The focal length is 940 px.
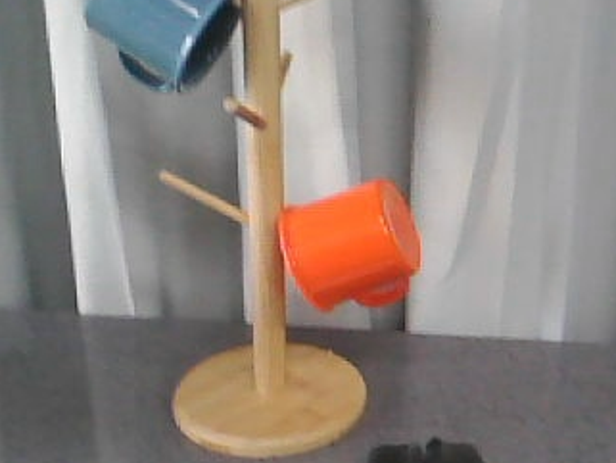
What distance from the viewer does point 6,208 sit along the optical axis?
2.618ft

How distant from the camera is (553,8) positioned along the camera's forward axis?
0.636 m

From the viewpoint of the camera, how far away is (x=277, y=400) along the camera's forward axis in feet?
2.131

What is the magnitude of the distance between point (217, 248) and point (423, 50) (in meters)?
0.240

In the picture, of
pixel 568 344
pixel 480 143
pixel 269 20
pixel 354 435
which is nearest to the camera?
pixel 269 20

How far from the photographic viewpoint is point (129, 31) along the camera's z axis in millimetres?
570

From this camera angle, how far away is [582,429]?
62.3 centimetres

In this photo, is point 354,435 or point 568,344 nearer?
point 354,435

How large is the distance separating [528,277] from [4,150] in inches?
16.63

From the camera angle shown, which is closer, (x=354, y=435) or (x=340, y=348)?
(x=354, y=435)

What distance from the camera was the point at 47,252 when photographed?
816mm

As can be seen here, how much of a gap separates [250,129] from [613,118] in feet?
0.895

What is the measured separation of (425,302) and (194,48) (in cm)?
29.3

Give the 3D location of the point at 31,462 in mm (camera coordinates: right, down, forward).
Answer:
(-171, 145, 612)

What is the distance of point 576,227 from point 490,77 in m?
0.138

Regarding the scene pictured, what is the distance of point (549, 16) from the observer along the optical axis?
637 millimetres

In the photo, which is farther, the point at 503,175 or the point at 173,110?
the point at 173,110

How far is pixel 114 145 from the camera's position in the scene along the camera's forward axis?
0.747 metres

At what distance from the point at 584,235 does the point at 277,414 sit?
0.273 metres

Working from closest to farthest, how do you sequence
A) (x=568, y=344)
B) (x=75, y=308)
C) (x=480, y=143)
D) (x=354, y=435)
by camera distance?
(x=354, y=435), (x=480, y=143), (x=568, y=344), (x=75, y=308)

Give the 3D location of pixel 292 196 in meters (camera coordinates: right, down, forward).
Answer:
(-0.011, -0.026, 0.726)

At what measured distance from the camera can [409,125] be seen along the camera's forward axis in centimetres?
71.9

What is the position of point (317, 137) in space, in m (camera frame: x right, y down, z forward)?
(0.007, -0.068, 0.699)
